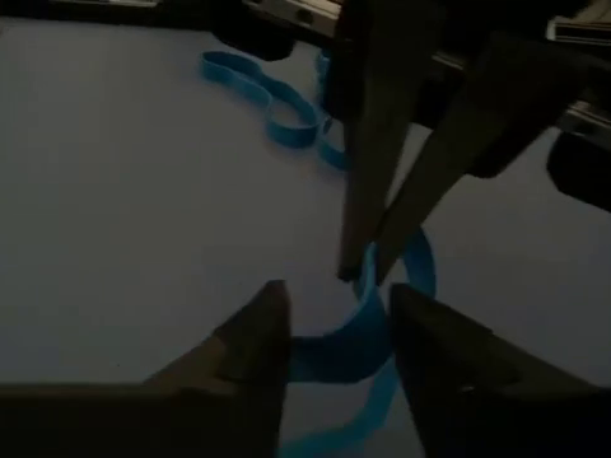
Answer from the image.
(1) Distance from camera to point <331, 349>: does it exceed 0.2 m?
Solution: nope
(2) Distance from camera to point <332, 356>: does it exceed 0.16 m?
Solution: nope
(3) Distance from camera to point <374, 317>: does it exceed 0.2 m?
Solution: nope
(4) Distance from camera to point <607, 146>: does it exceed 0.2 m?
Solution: nope
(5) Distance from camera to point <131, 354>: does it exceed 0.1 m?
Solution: yep
